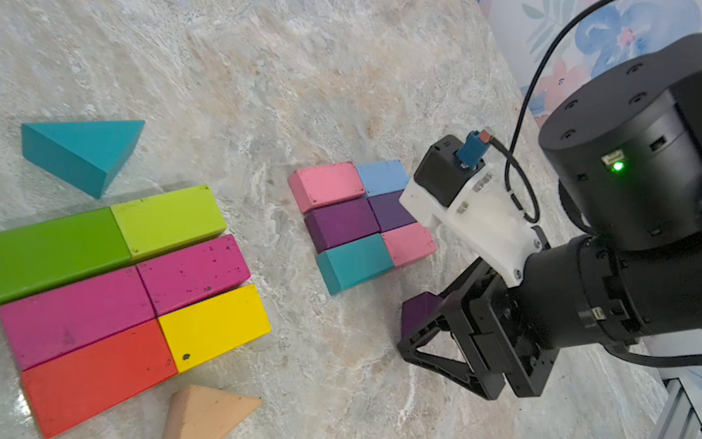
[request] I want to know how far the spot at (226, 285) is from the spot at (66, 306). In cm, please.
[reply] Just about 8.0 cm.
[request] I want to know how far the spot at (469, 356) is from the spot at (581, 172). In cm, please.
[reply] Just about 13.4 cm.
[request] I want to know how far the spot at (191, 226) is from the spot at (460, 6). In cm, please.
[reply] Just about 57.2 cm.
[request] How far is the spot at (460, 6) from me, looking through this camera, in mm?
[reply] Its depth is about 666 mm.
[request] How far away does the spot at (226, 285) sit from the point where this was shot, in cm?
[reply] The spot at (226, 285) sits about 24.7 cm away.
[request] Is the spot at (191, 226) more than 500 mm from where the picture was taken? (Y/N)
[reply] N.
